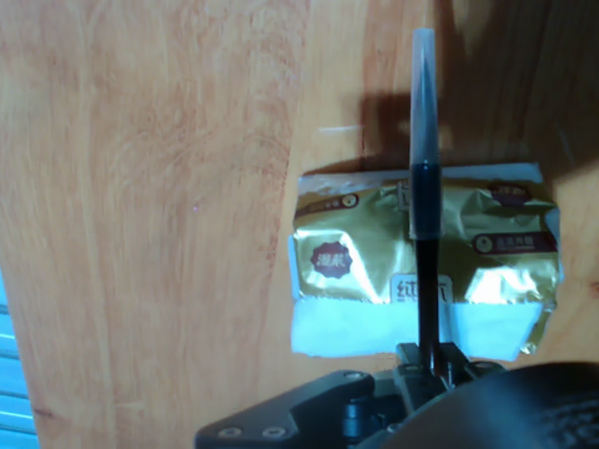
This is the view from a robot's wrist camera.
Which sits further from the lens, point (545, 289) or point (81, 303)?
point (81, 303)
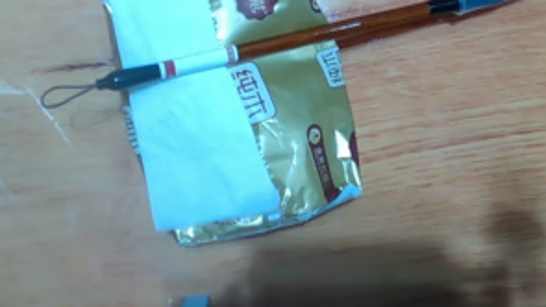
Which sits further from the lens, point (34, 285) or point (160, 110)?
point (34, 285)
